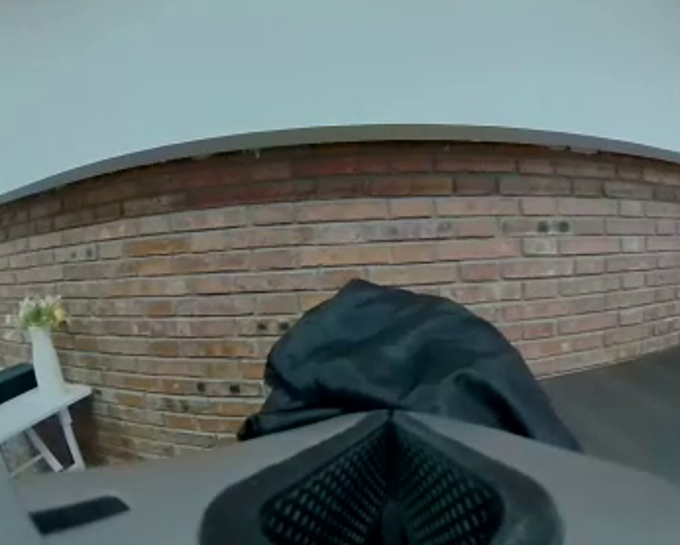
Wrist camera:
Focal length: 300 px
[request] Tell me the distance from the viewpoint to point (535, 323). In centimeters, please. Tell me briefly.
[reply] 70.9 centimeters.
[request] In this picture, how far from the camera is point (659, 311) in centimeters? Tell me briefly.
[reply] Maybe 64.6 centimeters.
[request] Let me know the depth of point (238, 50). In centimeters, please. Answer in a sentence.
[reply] The camera is 61.7 centimeters from point (238, 50).
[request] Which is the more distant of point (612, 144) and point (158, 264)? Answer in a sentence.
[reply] My answer is point (158, 264).
